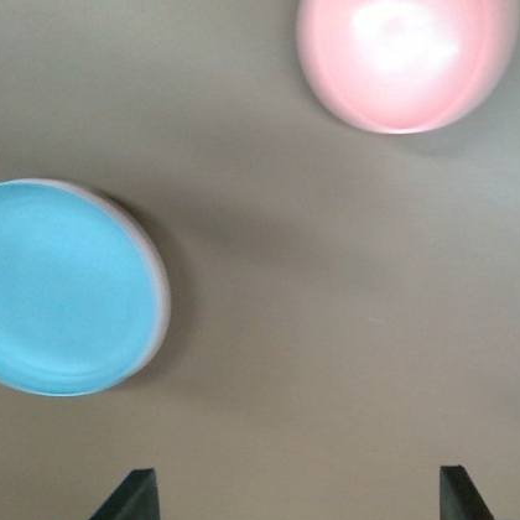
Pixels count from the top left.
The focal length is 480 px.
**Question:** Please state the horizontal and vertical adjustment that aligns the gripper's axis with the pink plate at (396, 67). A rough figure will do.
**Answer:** Right: 3 inches and up: 9 inches.

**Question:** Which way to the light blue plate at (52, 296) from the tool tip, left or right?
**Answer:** Left.

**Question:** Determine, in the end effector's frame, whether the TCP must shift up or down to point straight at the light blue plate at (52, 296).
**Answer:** Up.

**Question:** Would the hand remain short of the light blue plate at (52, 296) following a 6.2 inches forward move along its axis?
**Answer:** Yes.

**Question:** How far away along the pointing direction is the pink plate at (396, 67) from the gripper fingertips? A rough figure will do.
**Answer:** 10 inches.

